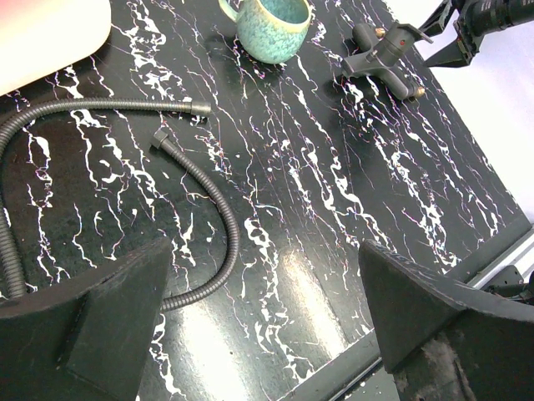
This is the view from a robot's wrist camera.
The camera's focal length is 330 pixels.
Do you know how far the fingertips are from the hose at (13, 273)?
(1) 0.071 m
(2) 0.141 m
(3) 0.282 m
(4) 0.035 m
3

